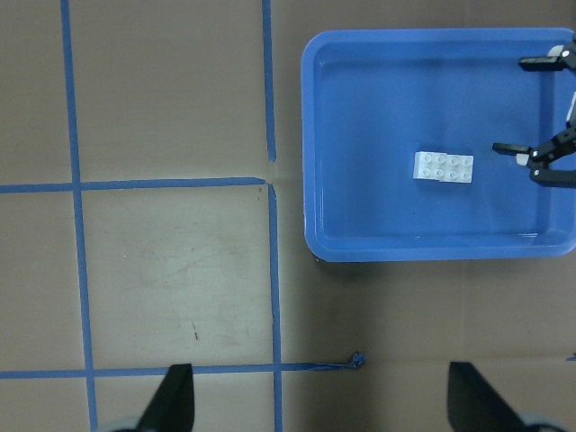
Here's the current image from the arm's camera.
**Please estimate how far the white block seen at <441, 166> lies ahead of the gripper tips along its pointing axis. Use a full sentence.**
Measured along the approach axis, the fingertips are short of the white block seen at <441, 166> by 13.7 inches.

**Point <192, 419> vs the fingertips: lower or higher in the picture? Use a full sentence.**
Point <192, 419> is lower in the picture.

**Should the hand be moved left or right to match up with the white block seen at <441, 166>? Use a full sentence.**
For alignment with the white block seen at <441, 166>, the direction of travel is right.

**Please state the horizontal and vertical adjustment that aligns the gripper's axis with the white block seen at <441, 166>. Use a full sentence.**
The in-plane displacement from the gripper axis to the white block seen at <441, 166> amounts to 6.5 inches right and 3.1 inches up.

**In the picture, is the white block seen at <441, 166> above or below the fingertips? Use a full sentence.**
The white block seen at <441, 166> appears above the fingertips in the picture.

